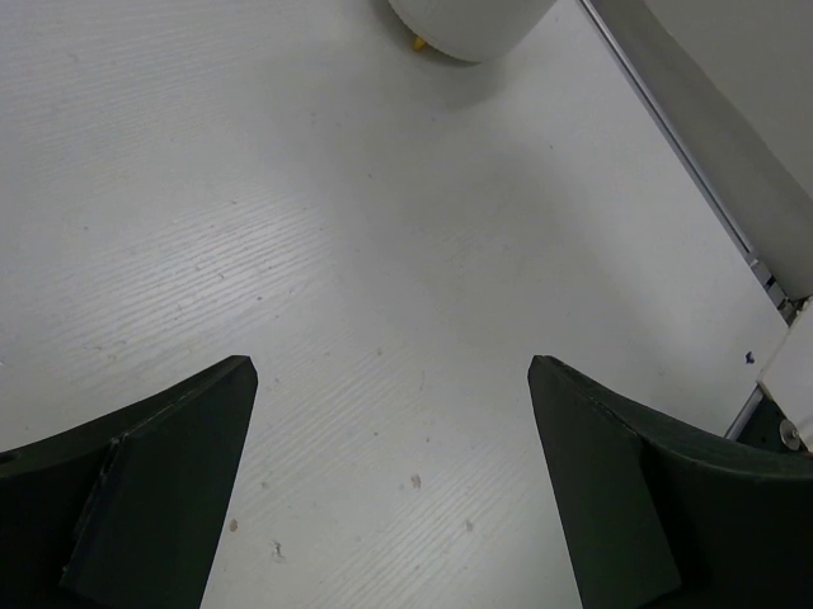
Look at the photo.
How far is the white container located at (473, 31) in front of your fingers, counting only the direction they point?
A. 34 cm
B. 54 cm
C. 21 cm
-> A
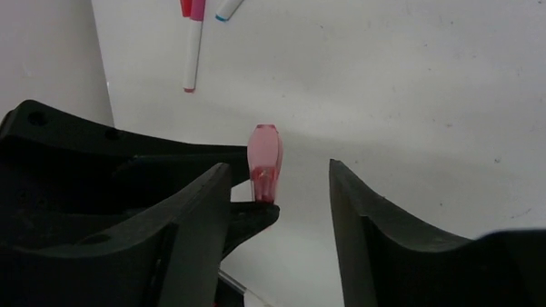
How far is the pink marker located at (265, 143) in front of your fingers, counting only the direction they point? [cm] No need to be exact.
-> 1 cm
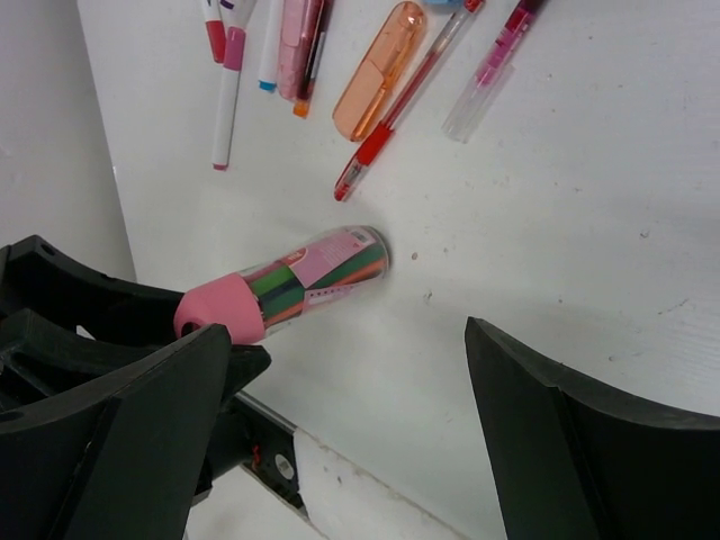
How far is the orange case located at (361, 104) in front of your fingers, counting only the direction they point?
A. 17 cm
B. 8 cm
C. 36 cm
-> A
